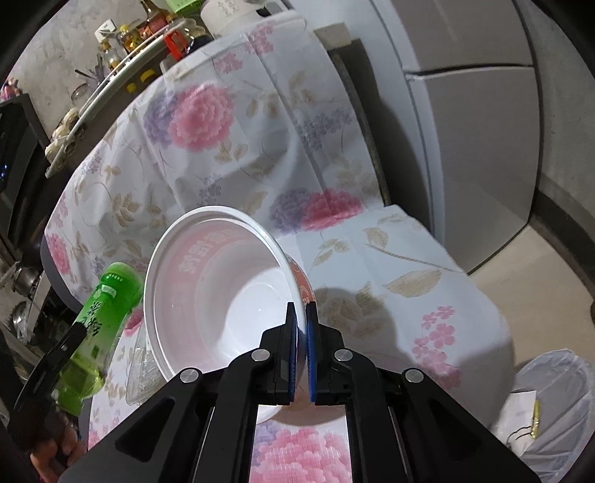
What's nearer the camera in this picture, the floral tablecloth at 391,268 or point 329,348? Point 329,348
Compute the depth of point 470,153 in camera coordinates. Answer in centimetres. 32.7 centimetres
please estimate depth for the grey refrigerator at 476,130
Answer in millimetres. 296 millimetres
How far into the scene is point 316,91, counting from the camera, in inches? 10.2 inches
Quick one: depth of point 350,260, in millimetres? 274 millimetres
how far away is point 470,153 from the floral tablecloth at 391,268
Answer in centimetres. 33.3 centimetres
